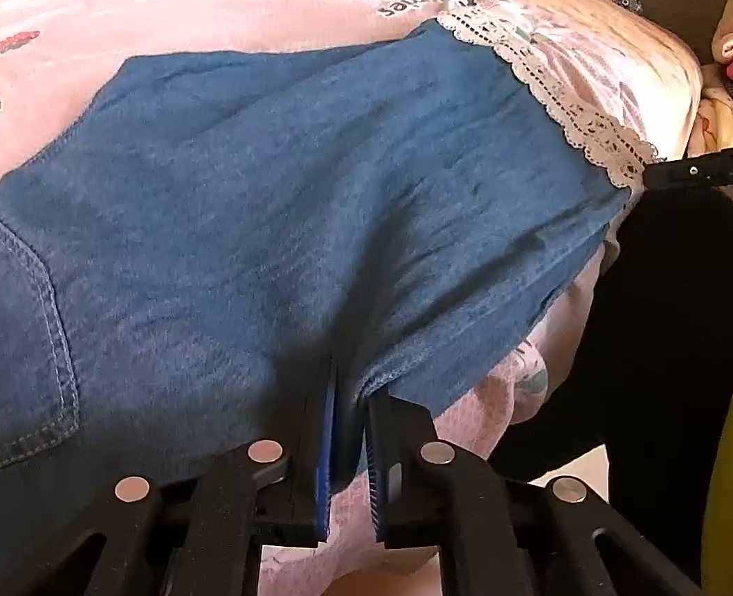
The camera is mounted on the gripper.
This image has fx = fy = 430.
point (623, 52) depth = 42 cm
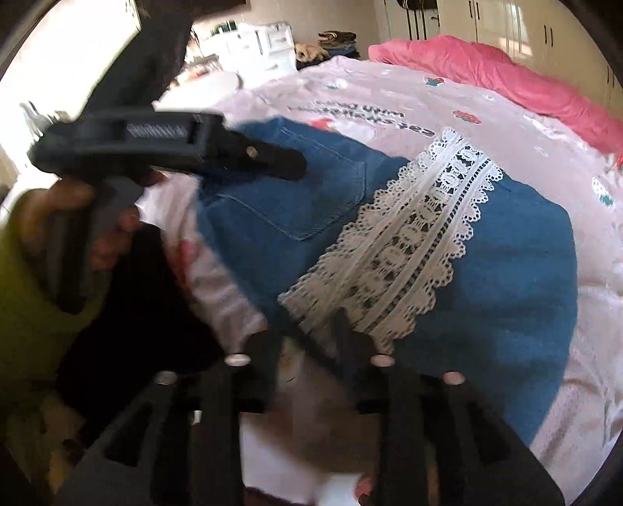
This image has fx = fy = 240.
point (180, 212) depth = 24 cm
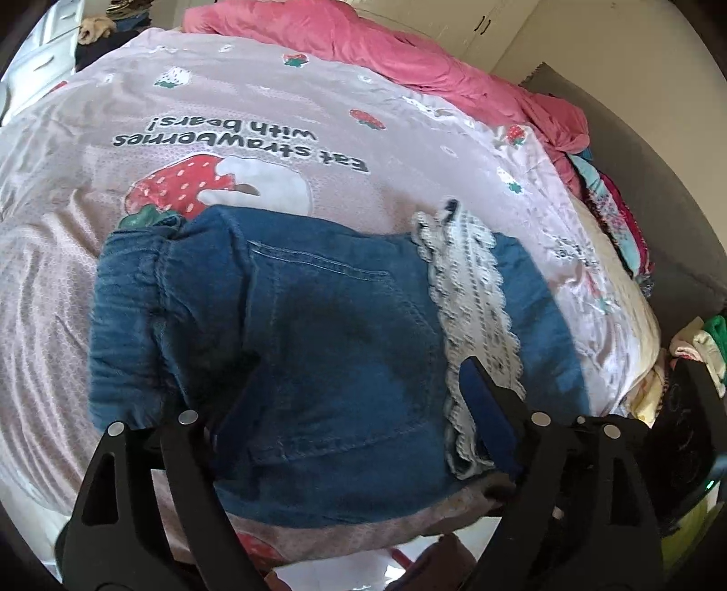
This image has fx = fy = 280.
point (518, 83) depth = 161 cm
